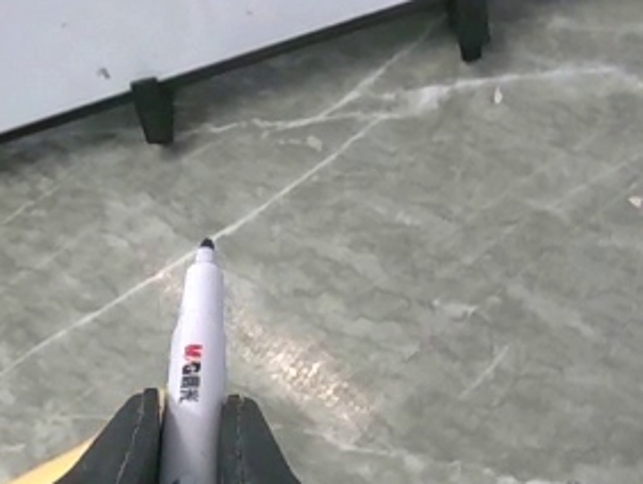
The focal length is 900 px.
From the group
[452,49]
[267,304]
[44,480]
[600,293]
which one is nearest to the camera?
[44,480]

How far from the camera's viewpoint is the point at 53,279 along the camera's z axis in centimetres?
42.5

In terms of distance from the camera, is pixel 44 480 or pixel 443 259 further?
pixel 443 259

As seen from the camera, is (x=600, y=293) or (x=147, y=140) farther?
(x=147, y=140)

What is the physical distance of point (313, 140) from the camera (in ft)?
1.400

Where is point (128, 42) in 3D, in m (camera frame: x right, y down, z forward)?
(-0.091, -0.093, 0.419)

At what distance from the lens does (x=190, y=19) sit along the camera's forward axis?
417mm

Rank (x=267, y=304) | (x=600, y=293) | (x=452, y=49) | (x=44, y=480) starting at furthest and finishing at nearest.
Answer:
(x=452, y=49), (x=267, y=304), (x=600, y=293), (x=44, y=480)

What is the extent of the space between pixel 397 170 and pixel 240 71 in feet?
0.325

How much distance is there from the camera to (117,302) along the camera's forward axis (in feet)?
1.353

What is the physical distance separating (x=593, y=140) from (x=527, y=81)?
0.136 ft

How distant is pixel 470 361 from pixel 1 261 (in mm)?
233

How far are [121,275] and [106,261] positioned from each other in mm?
12

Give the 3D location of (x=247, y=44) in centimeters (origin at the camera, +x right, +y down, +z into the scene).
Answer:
(-3.5, -9.0, 42.0)

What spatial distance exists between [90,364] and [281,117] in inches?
5.83

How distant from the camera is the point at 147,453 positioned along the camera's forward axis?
0.119m

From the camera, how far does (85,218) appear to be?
0.435m

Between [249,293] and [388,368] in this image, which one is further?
[249,293]

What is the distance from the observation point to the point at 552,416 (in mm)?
355

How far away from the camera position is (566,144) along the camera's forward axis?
0.401m

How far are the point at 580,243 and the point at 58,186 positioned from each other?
24.9 centimetres

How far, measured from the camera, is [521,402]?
1.179 feet

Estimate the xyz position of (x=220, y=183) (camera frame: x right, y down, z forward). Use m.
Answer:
(-0.049, -0.027, 0.427)
